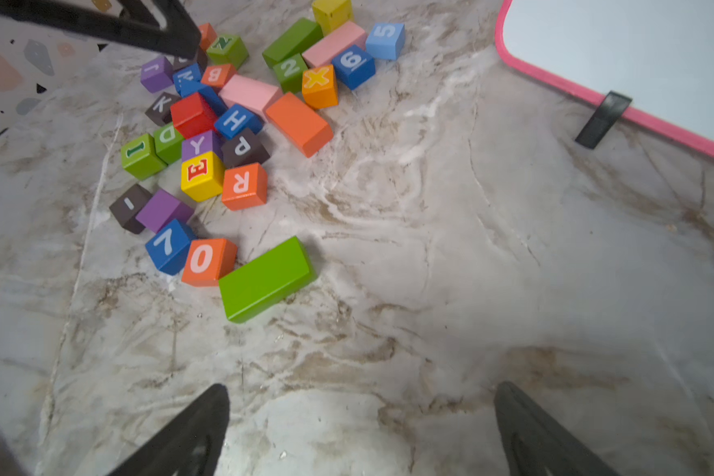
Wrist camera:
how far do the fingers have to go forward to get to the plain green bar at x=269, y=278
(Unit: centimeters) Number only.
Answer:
8.7
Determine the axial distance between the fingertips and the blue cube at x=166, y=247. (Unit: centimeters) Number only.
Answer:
11.7
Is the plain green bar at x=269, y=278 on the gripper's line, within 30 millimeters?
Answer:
no
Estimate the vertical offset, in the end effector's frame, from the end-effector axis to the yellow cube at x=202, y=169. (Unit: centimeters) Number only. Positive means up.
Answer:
3.7
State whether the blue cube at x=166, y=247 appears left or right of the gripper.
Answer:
left
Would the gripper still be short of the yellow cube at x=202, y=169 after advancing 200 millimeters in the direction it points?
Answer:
no
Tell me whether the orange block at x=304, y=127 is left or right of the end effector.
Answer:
left
